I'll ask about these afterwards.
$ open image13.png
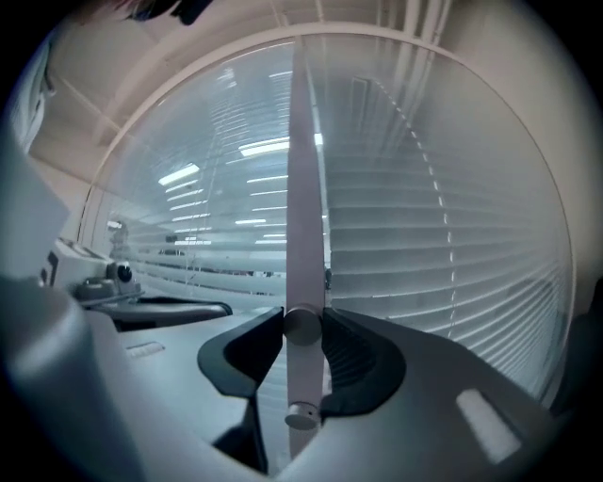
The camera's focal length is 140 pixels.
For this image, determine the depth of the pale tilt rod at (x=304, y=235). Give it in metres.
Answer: 0.127
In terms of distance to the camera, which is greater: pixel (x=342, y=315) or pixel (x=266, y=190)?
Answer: pixel (x=266, y=190)
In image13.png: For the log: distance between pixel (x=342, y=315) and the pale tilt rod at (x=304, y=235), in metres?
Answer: 0.072
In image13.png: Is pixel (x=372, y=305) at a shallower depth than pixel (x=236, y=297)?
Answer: yes
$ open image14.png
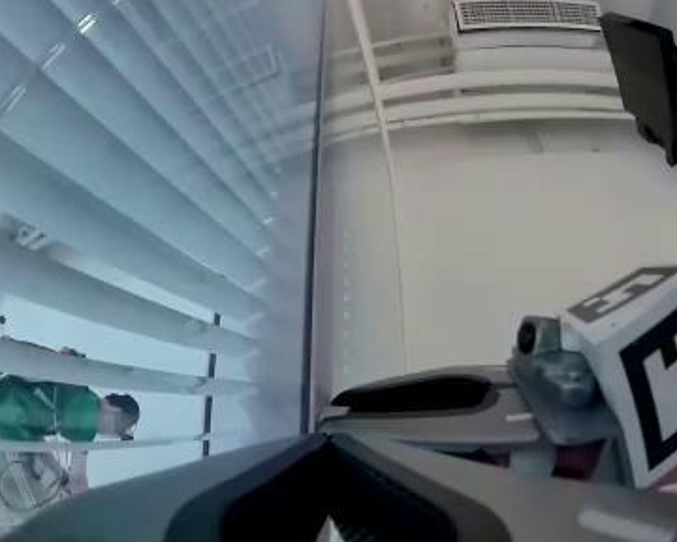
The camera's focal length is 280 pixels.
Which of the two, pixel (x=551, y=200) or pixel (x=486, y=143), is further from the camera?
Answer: pixel (x=486, y=143)
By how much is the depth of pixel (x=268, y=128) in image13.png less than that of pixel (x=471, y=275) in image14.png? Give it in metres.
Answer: 1.226
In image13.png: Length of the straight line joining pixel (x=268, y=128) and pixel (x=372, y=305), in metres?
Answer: 0.286
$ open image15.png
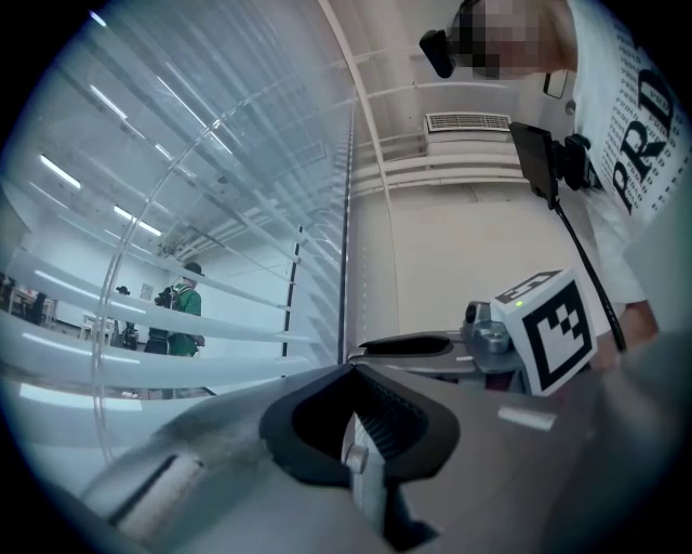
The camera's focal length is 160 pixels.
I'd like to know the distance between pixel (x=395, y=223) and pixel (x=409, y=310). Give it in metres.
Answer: 0.914
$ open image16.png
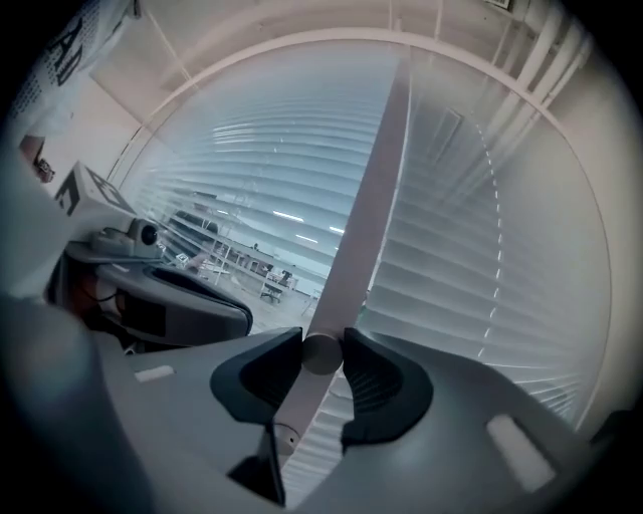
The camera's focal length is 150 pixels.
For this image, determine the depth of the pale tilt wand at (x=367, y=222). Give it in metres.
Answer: 0.120
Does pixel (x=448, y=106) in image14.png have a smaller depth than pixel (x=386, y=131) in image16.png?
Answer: no
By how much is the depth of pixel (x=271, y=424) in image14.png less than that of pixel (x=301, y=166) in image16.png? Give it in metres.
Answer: 0.049
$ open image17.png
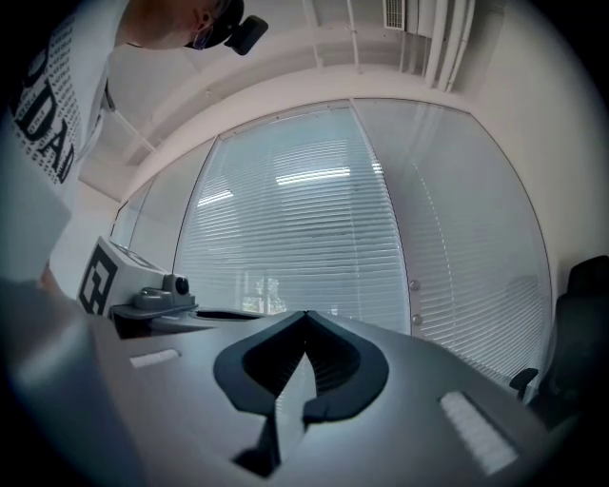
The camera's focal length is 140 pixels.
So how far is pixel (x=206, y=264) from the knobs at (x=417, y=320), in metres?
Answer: 0.825
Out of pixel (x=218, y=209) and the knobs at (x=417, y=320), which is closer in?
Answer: knobs at (x=417, y=320)
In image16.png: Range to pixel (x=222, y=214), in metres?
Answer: 0.193
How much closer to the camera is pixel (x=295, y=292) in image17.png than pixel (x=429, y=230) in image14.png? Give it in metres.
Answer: 1.103
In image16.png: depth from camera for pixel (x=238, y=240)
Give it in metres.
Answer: 0.180
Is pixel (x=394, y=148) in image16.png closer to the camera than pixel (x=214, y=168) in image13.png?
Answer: yes
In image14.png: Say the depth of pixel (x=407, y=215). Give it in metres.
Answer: 1.626
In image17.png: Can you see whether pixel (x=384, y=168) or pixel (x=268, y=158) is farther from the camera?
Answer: pixel (x=268, y=158)
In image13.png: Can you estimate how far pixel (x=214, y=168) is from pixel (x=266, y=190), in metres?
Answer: 0.113
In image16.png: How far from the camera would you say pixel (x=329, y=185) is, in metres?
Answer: 0.171
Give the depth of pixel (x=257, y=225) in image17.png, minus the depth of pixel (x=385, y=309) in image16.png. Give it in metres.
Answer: 0.432
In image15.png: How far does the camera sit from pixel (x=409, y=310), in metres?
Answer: 1.323
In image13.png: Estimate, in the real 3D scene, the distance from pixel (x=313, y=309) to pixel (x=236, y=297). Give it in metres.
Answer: 0.102
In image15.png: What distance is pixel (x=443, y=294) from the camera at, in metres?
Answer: 1.294
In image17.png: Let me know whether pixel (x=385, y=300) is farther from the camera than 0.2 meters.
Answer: yes
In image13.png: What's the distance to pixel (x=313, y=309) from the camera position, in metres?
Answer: 0.103
